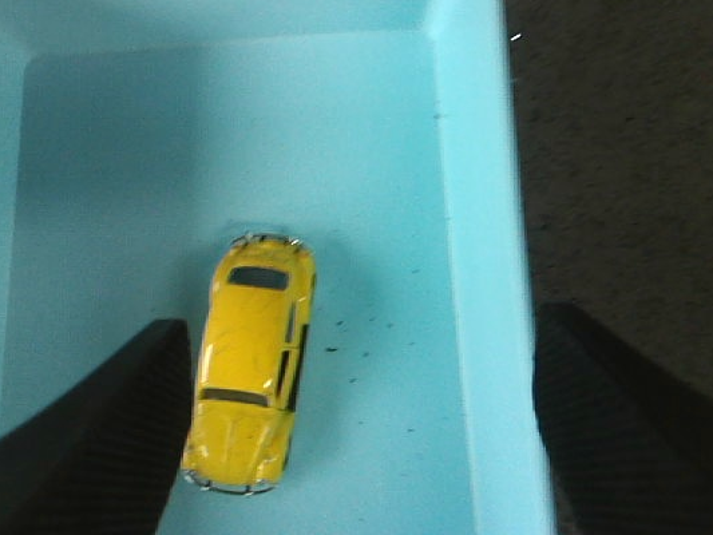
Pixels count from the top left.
Looking at the yellow beetle, how wide is it?
I'd say 44 mm.
Is it the large shallow light blue box or the yellow beetle that's closer to the camera?
That's the yellow beetle.
Measure longest side of the yellow beetle.
Somewhere around 115 mm.
